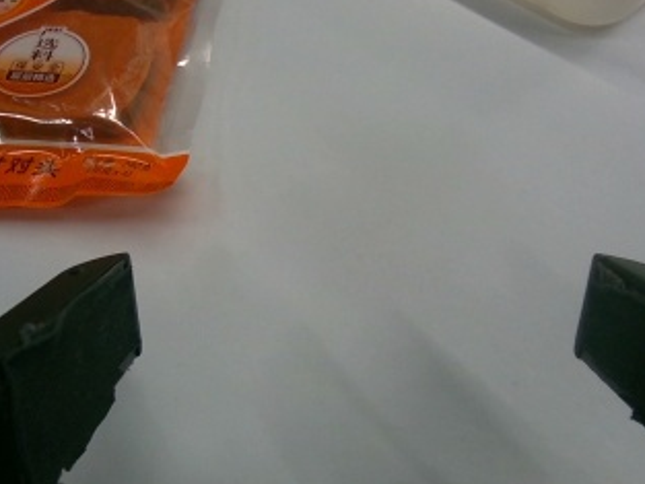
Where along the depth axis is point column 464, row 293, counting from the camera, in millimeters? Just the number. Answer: 148
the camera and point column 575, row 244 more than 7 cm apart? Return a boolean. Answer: True
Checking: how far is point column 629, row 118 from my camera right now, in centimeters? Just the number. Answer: 19.1
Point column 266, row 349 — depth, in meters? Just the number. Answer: 0.137
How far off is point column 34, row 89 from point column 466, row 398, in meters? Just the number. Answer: 0.181
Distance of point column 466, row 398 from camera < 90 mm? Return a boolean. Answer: False
